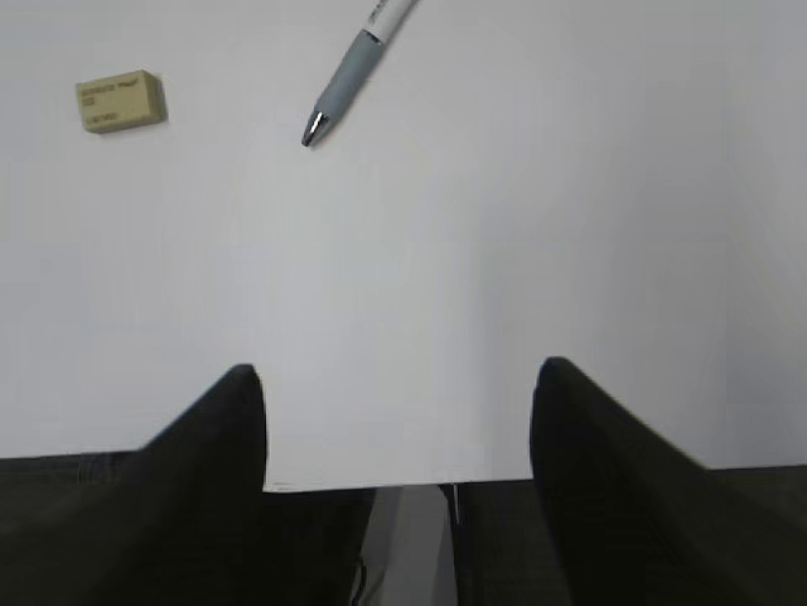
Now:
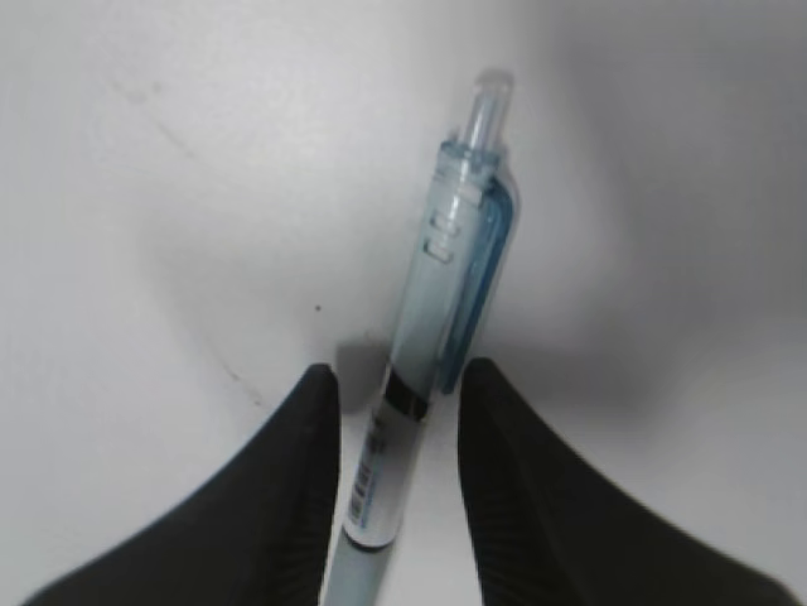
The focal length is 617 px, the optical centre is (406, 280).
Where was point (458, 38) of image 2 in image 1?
out of view
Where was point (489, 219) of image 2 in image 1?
out of view
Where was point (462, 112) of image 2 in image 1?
out of view
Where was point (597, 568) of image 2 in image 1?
on the gripper
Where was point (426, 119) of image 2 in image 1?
out of view
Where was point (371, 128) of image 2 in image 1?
out of view
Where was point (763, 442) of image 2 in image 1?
[565, 51]
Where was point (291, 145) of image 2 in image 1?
out of view
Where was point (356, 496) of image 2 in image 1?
[374, 9]
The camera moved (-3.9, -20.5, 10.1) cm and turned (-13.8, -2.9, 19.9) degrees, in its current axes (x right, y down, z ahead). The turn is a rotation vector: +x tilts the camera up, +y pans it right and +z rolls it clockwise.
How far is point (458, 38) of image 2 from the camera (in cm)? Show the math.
Same point in image 1: out of view, so can't triangulate
Estimated depth ≈ 10.1 cm
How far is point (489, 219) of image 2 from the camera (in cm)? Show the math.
Same point in image 1: out of view, so can't triangulate
Estimated depth ≈ 10.6 cm
